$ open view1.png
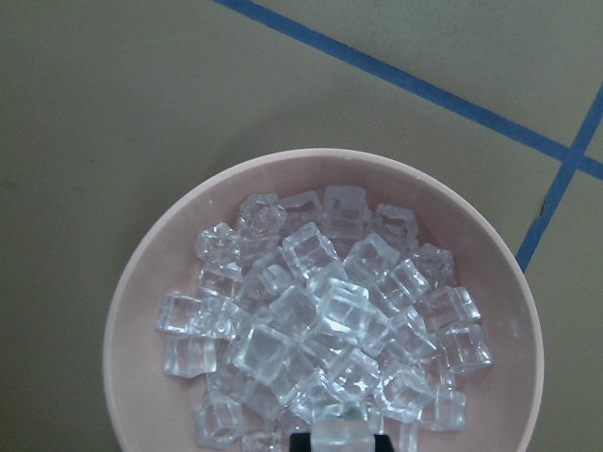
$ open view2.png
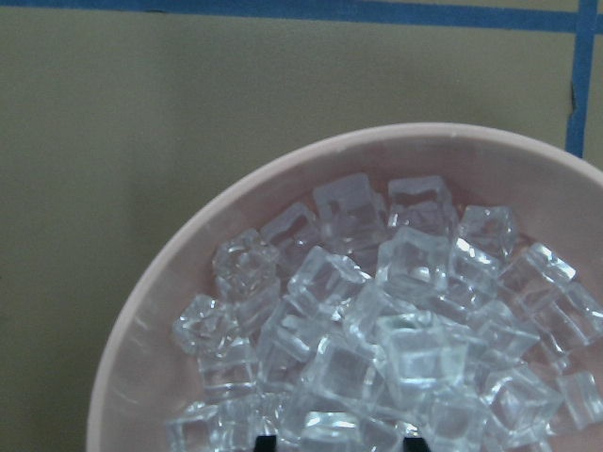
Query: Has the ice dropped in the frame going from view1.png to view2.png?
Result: Yes
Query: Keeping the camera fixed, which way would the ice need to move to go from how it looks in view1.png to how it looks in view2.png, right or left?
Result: Left
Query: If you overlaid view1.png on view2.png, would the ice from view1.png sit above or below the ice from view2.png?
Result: Above
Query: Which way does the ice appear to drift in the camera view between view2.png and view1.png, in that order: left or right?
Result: Right
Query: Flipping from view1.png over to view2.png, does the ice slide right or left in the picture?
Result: Left
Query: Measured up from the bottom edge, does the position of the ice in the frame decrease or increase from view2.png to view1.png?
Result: Increase
